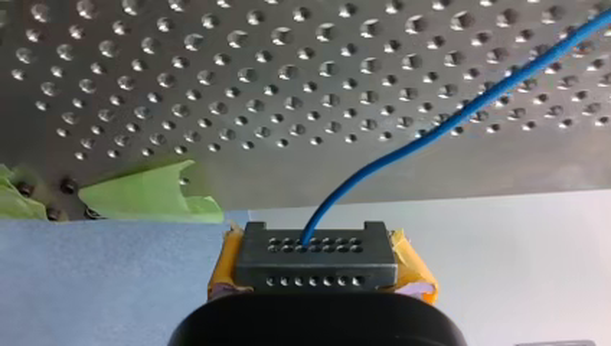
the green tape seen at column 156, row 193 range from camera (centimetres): 28.2
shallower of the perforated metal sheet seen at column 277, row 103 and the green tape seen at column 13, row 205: perforated metal sheet
